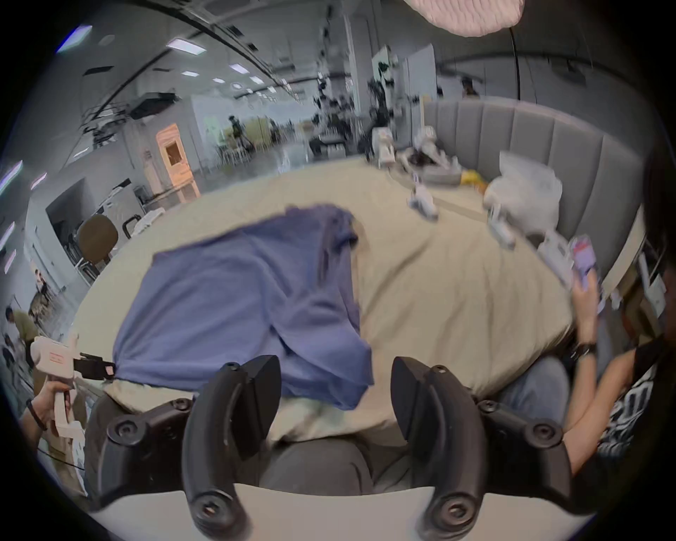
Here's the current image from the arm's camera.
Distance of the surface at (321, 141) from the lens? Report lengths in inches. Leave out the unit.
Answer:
131.6
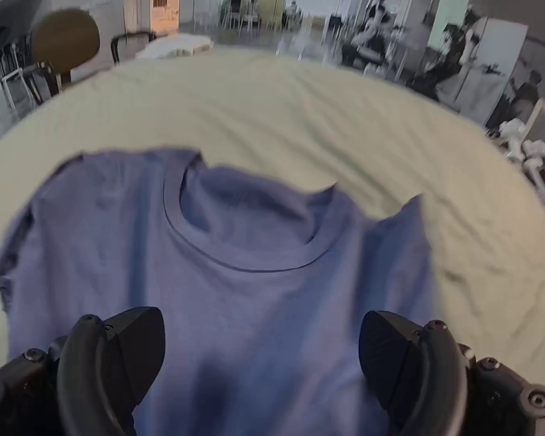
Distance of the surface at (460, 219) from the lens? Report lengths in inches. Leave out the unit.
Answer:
10.1
